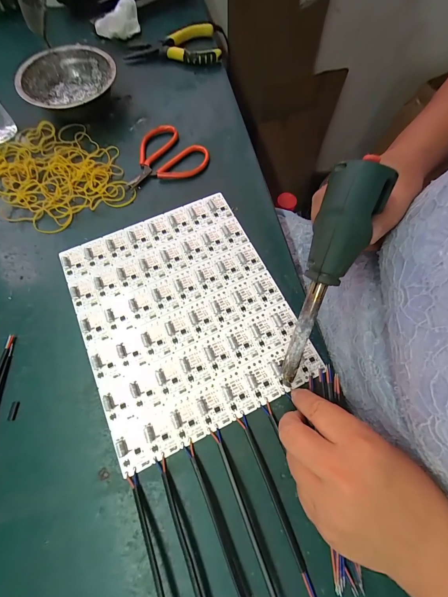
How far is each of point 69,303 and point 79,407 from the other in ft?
0.345

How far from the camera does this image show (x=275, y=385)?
248mm

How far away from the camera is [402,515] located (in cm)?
15.3

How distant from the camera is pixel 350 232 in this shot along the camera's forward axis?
0.183 m

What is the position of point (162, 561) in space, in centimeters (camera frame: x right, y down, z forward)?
(-4.8, 20.3, 20.4)

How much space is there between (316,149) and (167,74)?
690 millimetres

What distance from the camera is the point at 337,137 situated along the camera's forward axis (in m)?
0.900

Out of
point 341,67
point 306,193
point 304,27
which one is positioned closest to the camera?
point 304,27

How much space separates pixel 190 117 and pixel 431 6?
712 millimetres

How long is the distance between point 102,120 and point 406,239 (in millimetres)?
405

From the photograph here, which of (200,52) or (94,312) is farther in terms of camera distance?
(200,52)

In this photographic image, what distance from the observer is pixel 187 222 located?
31.0 cm

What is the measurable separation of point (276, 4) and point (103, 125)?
1.484ft

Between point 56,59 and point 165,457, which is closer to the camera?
point 165,457

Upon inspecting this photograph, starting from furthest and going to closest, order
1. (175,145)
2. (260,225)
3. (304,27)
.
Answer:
1. (304,27)
2. (175,145)
3. (260,225)

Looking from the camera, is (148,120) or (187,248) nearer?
(187,248)

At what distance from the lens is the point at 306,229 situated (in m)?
0.458

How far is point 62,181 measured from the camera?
0.322 m

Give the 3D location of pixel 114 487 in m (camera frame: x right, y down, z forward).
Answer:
(-0.092, 0.158, 0.219)

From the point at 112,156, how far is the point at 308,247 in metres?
0.317

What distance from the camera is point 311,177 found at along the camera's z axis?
1021 millimetres

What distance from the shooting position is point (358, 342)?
249mm

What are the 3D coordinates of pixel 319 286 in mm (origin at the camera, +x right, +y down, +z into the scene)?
(74, -10, 201)
